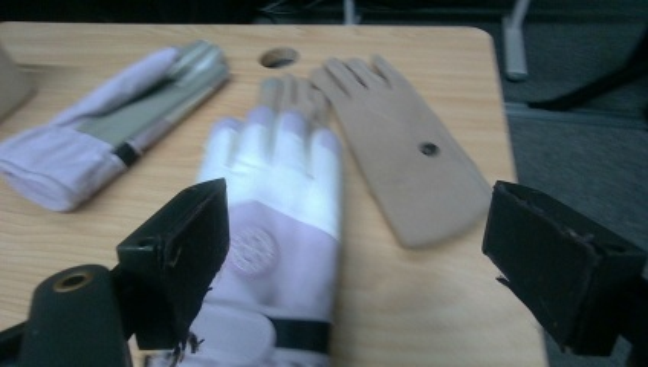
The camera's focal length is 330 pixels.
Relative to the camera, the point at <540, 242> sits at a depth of 7.2 centimeters.
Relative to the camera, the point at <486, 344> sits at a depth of 18.9 centimeters.
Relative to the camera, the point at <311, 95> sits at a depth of 34.8 centimeters.
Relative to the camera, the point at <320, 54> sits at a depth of 40.5 centimeters.
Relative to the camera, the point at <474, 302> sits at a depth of 20.5 centimeters.
